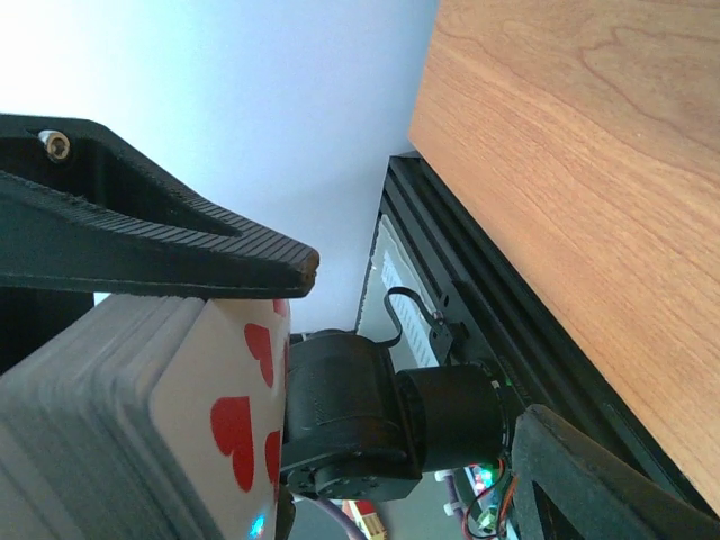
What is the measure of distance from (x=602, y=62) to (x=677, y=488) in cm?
19.0

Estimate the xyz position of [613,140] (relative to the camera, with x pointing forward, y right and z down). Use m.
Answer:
(0.198, 0.115, -0.059)

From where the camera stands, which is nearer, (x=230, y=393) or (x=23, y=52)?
(x=230, y=393)

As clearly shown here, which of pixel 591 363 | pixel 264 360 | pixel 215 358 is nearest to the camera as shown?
pixel 215 358

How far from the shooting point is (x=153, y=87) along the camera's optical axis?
1.297 ft

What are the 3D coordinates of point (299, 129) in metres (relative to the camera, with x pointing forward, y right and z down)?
(0.452, -0.062, -0.143)

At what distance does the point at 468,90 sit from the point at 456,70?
0.030 m

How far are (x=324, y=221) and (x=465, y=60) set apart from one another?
25.5cm

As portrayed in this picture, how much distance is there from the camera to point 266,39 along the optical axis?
39.4cm

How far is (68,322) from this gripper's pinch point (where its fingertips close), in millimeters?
85

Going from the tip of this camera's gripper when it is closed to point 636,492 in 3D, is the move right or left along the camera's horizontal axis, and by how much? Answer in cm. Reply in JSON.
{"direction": "right", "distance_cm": 3.8}

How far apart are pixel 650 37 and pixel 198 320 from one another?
211 millimetres

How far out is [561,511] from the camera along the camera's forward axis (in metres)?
0.075

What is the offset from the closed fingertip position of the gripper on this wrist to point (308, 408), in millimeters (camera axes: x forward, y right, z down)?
(128, -27, 37)

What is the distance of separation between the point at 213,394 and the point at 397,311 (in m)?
0.411

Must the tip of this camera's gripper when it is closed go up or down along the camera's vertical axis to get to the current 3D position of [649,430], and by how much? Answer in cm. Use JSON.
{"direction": "down", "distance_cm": 3.4}

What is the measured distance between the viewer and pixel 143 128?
16.35 inches

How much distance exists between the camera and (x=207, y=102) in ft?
1.361

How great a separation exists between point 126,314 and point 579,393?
23.1cm

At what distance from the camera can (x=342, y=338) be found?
249mm

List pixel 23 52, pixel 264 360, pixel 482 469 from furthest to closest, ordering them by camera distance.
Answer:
pixel 23 52 > pixel 482 469 > pixel 264 360

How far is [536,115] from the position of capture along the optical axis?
0.250m

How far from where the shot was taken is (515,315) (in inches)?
11.14

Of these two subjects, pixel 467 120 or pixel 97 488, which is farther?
pixel 467 120

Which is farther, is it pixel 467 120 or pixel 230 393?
pixel 467 120

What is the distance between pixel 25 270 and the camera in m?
0.066

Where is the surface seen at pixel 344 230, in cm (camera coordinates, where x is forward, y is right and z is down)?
(54.4, -2.0, -4.8)
